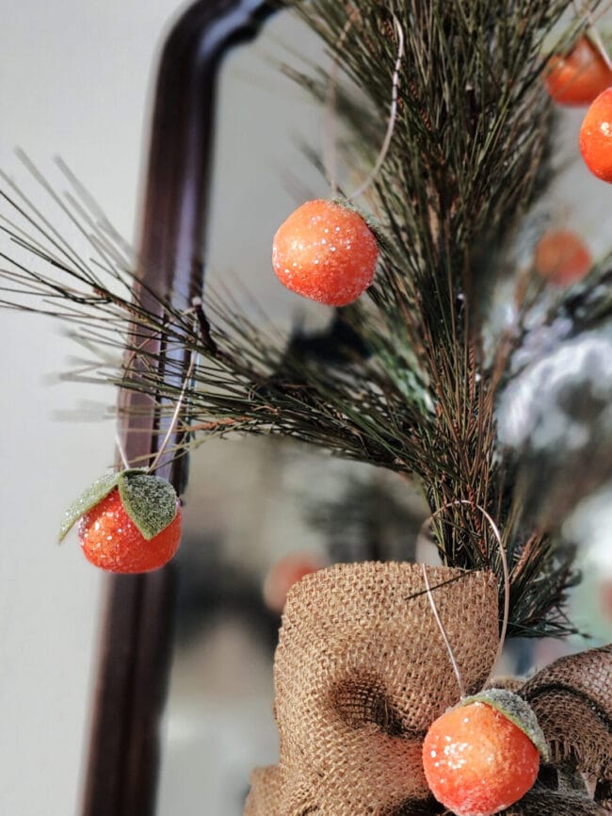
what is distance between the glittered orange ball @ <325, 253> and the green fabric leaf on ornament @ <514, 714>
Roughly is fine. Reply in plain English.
The distance of the glittered orange ball @ <325, 253> from the green fabric leaf on ornament @ <514, 714> is about 162mm.
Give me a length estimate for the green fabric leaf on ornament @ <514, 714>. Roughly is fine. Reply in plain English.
The object referred to as the green fabric leaf on ornament @ <514, 714> is roughly 28mm long.
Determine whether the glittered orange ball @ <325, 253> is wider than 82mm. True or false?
false
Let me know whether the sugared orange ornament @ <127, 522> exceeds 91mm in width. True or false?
false
